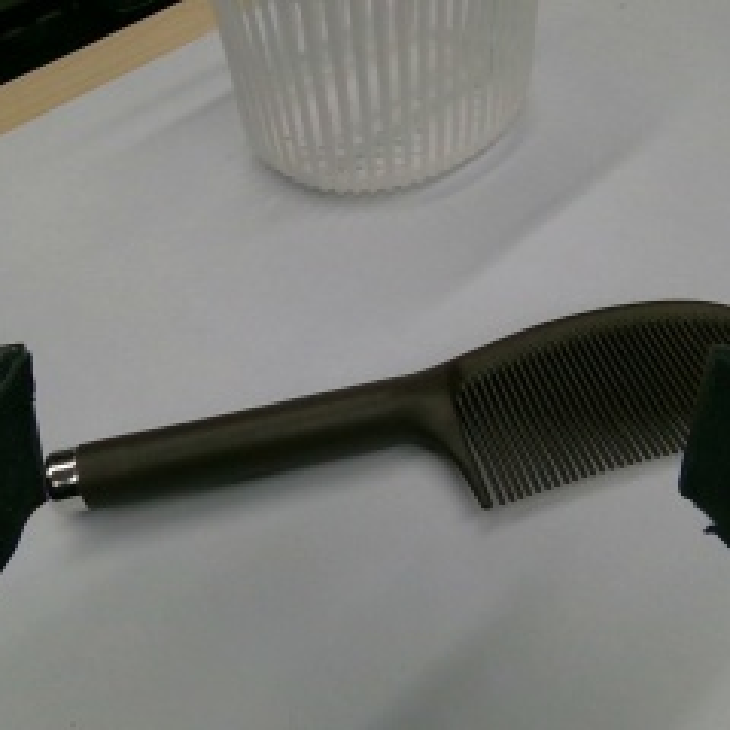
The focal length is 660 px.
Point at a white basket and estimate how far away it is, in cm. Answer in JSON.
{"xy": [381, 83], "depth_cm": 22.2}
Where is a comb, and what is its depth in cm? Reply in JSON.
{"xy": [564, 403], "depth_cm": 18.8}
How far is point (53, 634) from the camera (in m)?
0.169
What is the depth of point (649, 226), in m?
0.236
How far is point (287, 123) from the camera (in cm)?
25.0
